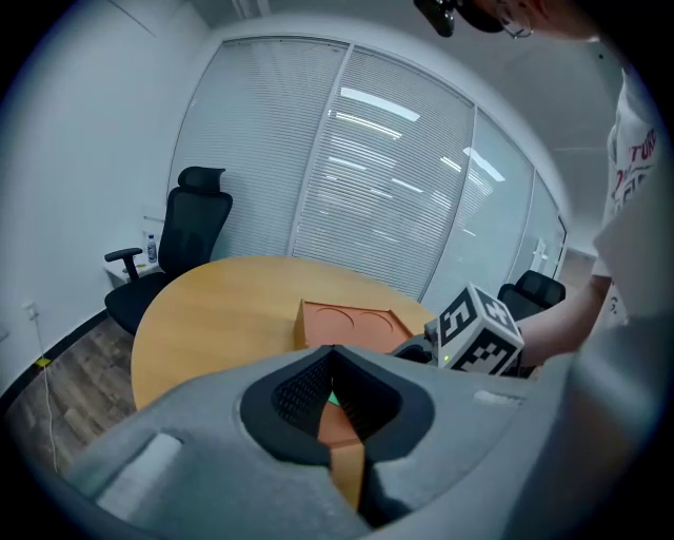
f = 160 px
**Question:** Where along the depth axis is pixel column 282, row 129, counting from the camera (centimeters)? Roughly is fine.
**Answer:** The depth is 79 centimeters.

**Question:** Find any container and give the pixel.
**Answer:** column 347, row 323

